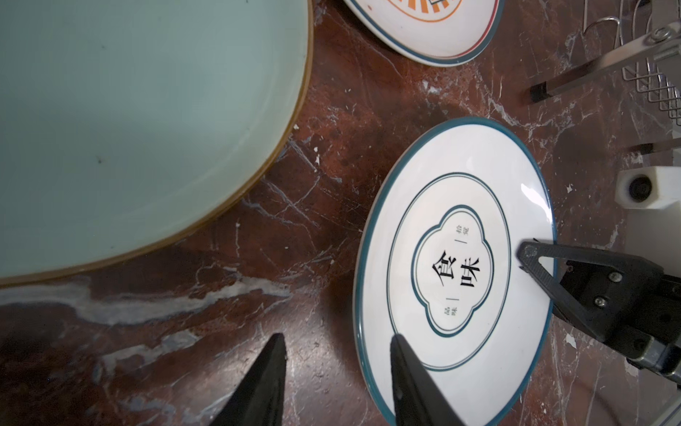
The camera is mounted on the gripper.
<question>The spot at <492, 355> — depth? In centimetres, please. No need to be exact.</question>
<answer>19 cm.</answer>
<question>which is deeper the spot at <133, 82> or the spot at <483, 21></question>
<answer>The spot at <483, 21>.</answer>
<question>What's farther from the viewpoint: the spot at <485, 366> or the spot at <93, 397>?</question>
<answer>The spot at <485, 366>.</answer>
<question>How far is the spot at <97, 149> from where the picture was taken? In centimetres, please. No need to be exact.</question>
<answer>9 cm.</answer>
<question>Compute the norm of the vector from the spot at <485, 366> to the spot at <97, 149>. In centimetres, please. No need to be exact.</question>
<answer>26 cm.</answer>
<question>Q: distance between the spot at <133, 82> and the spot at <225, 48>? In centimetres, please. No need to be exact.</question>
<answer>4 cm.</answer>
